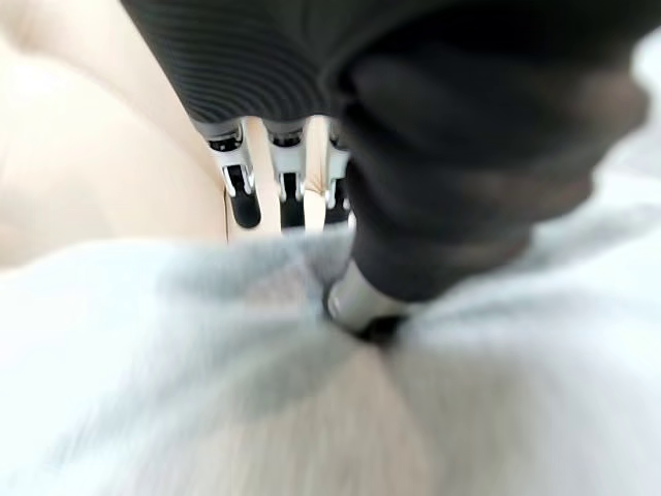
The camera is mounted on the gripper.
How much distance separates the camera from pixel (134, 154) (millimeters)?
357 mm
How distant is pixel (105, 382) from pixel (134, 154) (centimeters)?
36.1 cm
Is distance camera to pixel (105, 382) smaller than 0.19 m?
yes
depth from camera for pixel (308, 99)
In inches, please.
3.2 in
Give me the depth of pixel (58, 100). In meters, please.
0.293 m
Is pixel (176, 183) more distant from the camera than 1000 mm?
no
